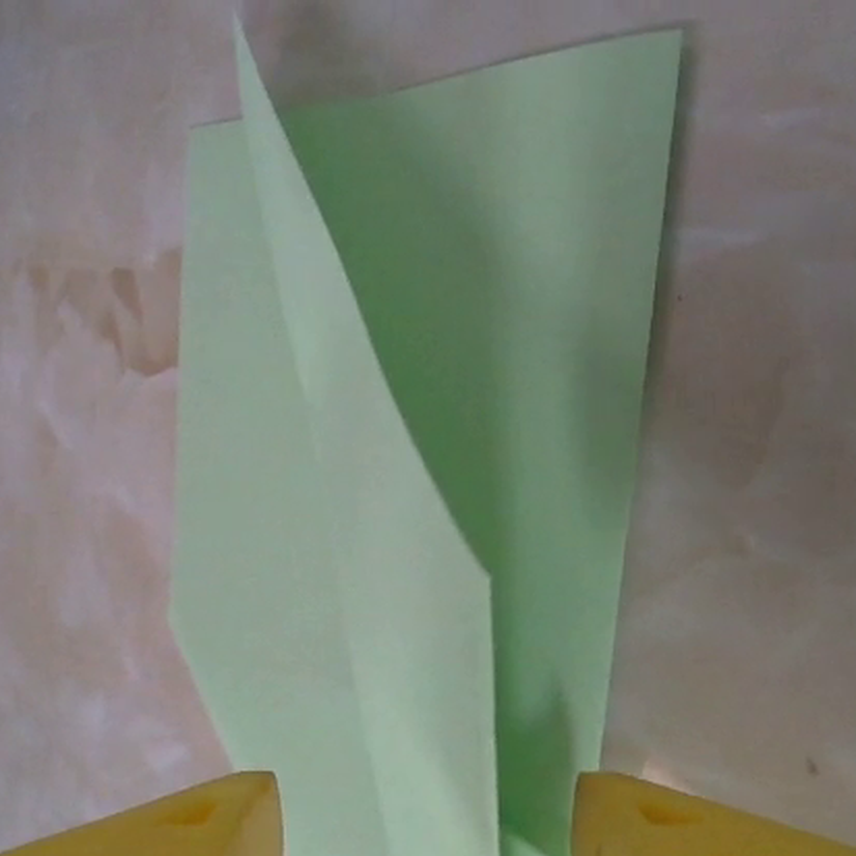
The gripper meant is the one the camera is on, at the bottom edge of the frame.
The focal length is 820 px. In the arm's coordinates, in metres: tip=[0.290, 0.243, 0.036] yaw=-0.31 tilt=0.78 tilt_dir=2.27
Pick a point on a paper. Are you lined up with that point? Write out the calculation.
Paper: pixel (423, 477)
Where the gripper would land if lowered straight down: (546, 751)
Offset right in the picture ≈ -0.020 m
Offset up in the picture ≈ 0.038 m
Picture right, in the arm's axes = (cos(yaw), sin(yaw)) = (cos(-0.31), sin(-0.31)) = (0.952, -0.305)
Picture up, in the arm's axes = (-sin(yaw), cos(yaw)) = (0.305, 0.952)
Move = offset right × picture right + offset up × picture up = -0.020 × (0.952, -0.305) + 0.038 × (0.305, 0.952) = (-0.007, 0.042) m
Goal = tip + move = (0.290, 0.243) + (-0.007, 0.042) = (0.283, 0.285) m
Distance to move = √((-0.007)² + 0.042²) = 0.043 m
Lined up (within 0.02 m)? 0.043 ≥ 0.02, so no
